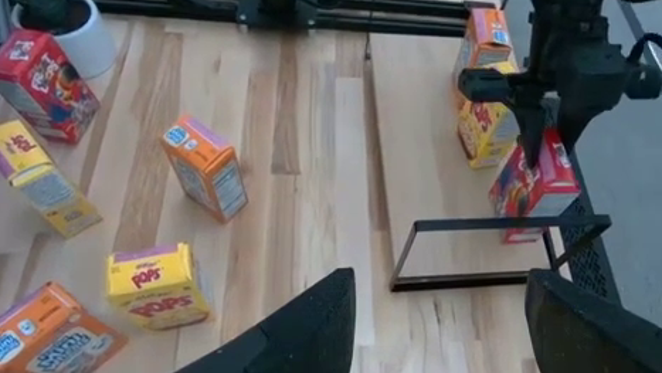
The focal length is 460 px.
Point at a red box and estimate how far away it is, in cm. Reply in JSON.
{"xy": [30, 73], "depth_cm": 50.5}
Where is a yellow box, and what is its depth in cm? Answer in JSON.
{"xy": [156, 291], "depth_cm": 42.0}
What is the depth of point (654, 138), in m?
1.96
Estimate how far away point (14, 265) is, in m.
0.51
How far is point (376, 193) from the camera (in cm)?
63.6
